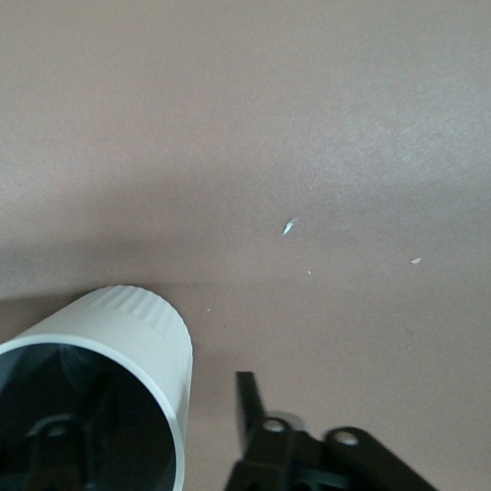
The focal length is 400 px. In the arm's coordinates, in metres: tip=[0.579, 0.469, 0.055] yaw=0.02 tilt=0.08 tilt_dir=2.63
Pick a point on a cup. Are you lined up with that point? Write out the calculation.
Cup: at (142, 316)
Spot straight below the gripper: (178, 379)
Gap right in the image ≈ -0.015 m
Gap up in the image ≈ 0.028 m
Image right, in the arm's axes = (cos(yaw), sin(yaw)) = (cos(0.02), sin(0.02)) = (1.000, 0.020)
Image up, in the arm's axes = (-sin(yaw), cos(yaw)) = (-0.020, 1.000)
Move = gap right × image right + gap up × image up = -0.015 × (1.000, 0.020) + 0.028 × (-0.020, 1.000) = (-0.016, 0.028) m
Goal = tip + move = (0.579, 0.469) + (-0.016, 0.028) = (0.563, 0.497) m
Distance to move = √((-0.016)² + 0.028²) = 0.032 m
Lined up (within 0.02 m)? 0.032 ≥ 0.02, so no
